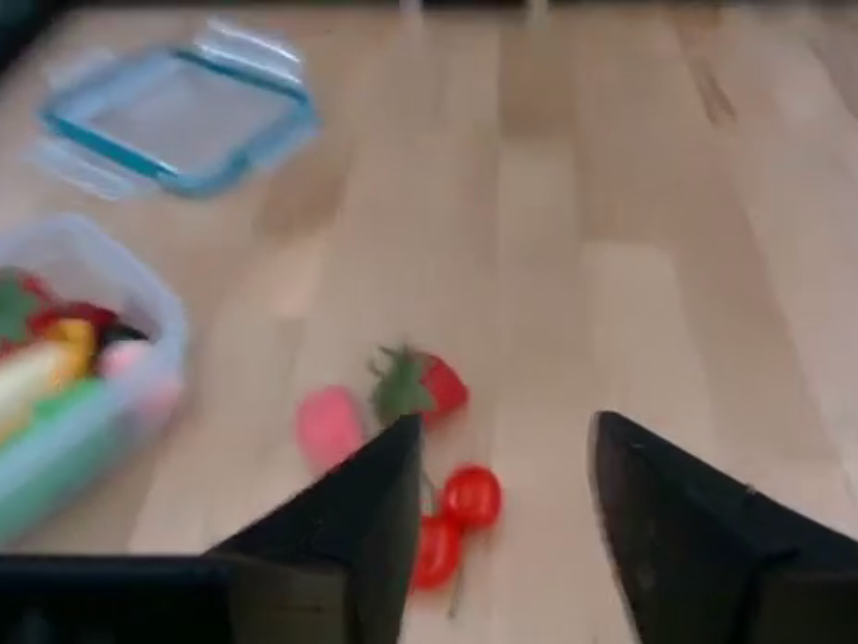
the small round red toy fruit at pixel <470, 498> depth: 21.8 cm
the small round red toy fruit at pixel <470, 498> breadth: 2.2 cm
